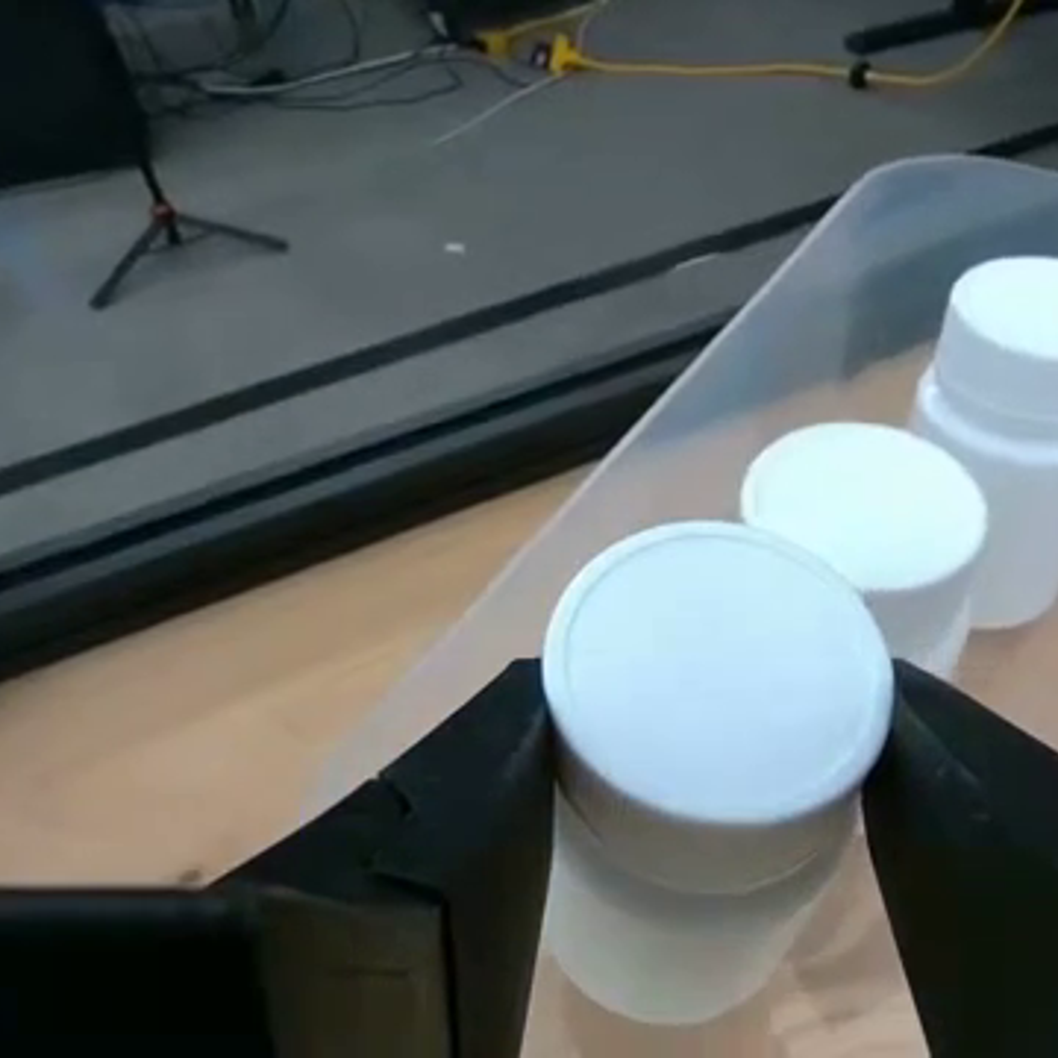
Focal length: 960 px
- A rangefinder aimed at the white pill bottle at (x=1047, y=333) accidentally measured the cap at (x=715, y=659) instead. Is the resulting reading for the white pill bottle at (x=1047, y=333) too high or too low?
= too low
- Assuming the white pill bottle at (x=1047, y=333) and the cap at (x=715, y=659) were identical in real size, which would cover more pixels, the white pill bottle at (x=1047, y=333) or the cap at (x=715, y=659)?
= the cap
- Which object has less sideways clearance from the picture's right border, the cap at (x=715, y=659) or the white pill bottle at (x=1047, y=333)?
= the white pill bottle
